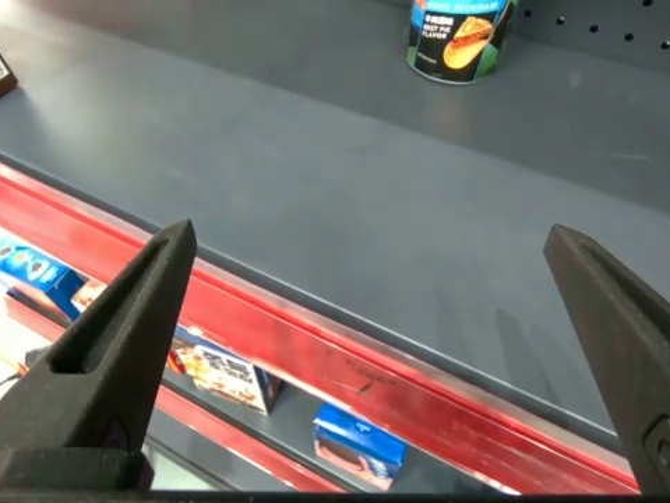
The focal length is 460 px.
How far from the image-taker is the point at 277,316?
240mm

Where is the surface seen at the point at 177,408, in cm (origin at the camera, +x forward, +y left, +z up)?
(57.6, 19.8, -19.9)

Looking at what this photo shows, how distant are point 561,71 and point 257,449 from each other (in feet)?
1.606

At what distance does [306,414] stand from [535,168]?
1.177ft

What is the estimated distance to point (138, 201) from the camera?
10.66 inches

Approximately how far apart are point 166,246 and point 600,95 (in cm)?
36.2

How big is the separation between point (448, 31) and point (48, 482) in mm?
336

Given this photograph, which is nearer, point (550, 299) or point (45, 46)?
point (550, 299)

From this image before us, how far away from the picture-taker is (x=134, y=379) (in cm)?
8.6

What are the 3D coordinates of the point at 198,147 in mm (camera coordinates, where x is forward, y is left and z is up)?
(299, 89, 68)

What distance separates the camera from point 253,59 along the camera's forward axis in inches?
14.10

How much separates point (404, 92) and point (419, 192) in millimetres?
98

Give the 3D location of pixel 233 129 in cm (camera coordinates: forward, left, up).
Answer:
(31.0, 6.9, 8.3)

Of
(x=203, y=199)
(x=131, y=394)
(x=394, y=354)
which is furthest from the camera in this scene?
(x=203, y=199)

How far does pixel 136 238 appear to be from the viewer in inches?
10.12

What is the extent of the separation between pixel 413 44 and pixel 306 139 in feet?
0.384

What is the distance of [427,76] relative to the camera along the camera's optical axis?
347mm

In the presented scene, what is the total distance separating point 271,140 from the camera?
30.4 cm

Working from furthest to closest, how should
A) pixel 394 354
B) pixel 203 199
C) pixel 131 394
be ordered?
pixel 203 199 > pixel 394 354 > pixel 131 394

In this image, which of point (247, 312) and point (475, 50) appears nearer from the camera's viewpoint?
point (247, 312)

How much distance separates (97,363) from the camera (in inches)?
3.20

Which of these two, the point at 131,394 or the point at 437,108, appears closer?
the point at 131,394

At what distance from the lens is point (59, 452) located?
0.201 feet
